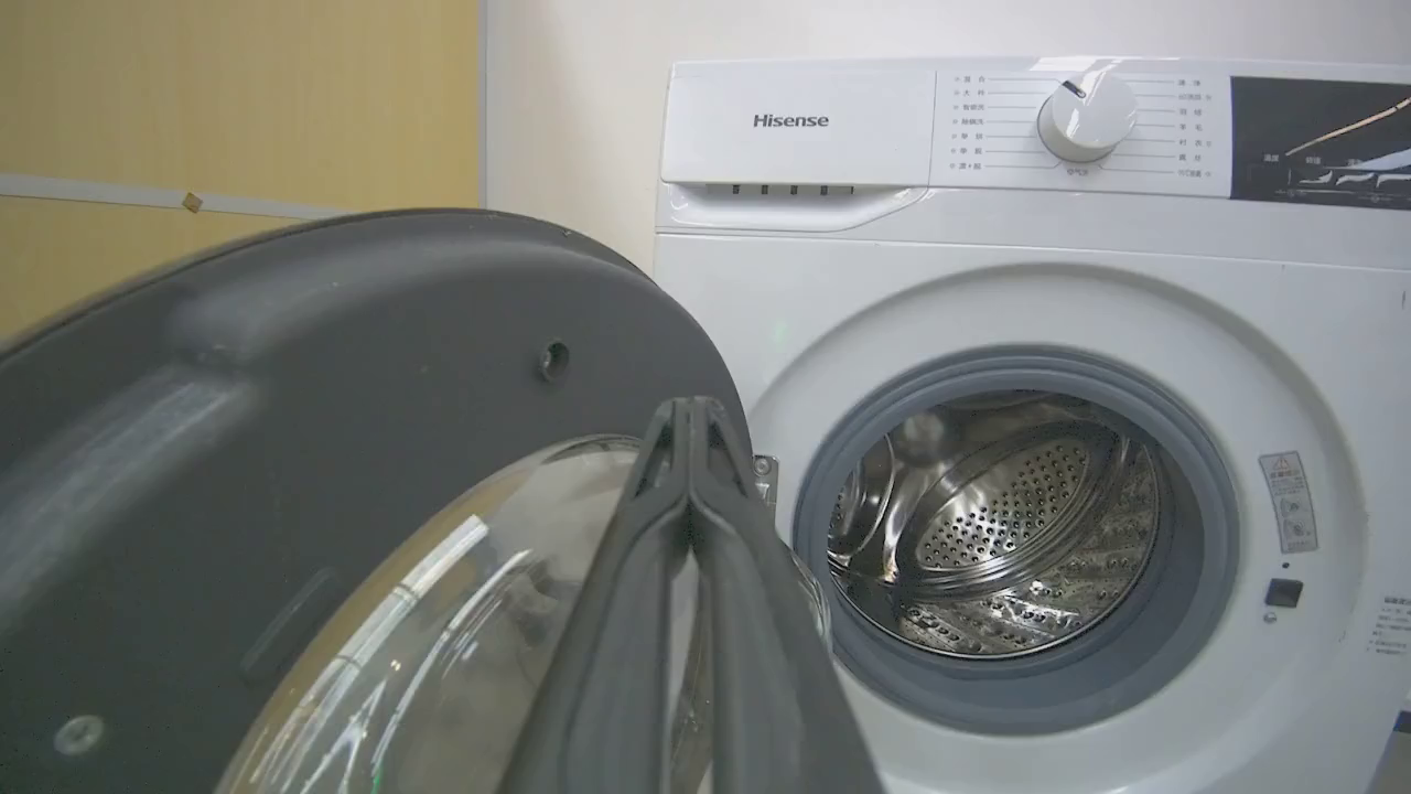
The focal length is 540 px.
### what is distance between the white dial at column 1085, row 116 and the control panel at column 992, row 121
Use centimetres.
5.8

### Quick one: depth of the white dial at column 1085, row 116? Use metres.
0.353

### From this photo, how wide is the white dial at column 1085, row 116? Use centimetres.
6.4

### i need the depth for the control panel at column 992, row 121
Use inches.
14.8

